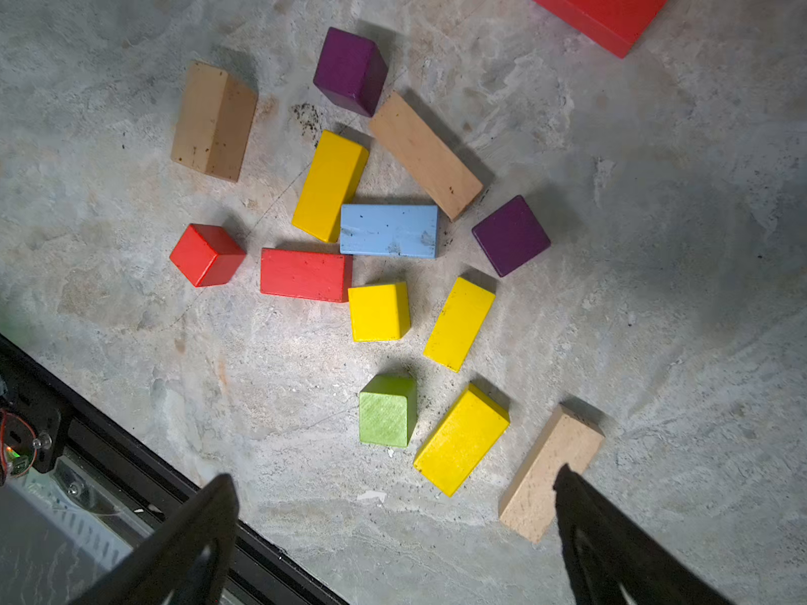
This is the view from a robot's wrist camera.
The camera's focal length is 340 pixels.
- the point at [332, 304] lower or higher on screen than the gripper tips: Higher.
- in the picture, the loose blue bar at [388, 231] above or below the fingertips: Above.
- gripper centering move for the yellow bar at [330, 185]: 1 in to the left, 2 in up.
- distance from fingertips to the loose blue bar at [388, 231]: 6 in.
